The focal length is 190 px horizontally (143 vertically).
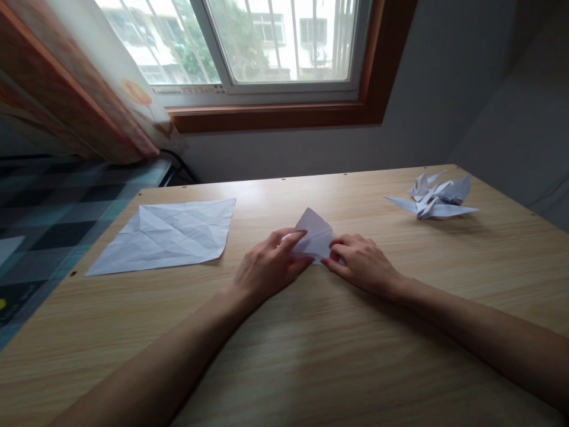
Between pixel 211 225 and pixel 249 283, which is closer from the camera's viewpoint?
pixel 249 283

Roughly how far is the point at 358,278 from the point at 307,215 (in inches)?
5.72

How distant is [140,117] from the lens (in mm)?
808

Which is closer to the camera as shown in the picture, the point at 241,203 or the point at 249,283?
the point at 249,283

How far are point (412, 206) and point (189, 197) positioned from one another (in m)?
0.516

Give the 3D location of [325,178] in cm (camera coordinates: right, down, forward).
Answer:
(11.4, -12.8, 51.4)

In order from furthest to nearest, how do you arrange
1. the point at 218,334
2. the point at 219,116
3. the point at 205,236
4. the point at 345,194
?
the point at 219,116
the point at 345,194
the point at 205,236
the point at 218,334

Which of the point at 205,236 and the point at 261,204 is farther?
the point at 261,204

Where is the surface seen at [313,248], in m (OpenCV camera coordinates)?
(0.054, 0.086, 0.343)

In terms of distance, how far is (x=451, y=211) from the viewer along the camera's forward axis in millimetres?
326

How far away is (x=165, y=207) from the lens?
1.589 feet

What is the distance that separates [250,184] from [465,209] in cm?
50.8

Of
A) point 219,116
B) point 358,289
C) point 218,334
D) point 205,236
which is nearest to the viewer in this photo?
point 218,334

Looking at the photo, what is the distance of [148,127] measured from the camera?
33.09 inches

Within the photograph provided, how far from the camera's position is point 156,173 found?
851mm

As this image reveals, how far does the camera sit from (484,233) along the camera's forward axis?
11.93 inches

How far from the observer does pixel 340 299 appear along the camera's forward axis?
0.865 feet

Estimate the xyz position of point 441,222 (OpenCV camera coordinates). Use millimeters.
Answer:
(325, 25, 341)

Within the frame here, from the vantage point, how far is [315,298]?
0.897 feet

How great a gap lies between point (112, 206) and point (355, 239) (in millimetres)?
745

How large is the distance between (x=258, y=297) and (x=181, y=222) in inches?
10.94

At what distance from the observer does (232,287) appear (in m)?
0.271

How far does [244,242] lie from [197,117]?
82.5 cm
